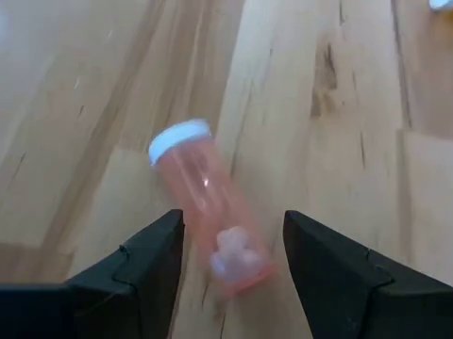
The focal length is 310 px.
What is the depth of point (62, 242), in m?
0.121
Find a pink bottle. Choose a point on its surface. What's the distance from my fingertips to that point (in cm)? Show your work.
Where the fingertips would meet: pixel (239, 225), depth: about 11.0 cm
Pink bottle: pixel (209, 217), depth: about 12.7 cm
Ahead = object depth - fingertip depth = 12.7 - 11.0 = 1.7 cm
Right of the fingertips: about -1.1 cm
Down from the fingertips: about 0.0 cm
Total distance = sqrt(ahead^2 + right^2 + down^2) = sqrt(1.7^2 + (-1.1)^2 + 0.0^2) = 2.0 cm
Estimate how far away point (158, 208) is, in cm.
12.8
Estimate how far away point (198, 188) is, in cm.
12.4
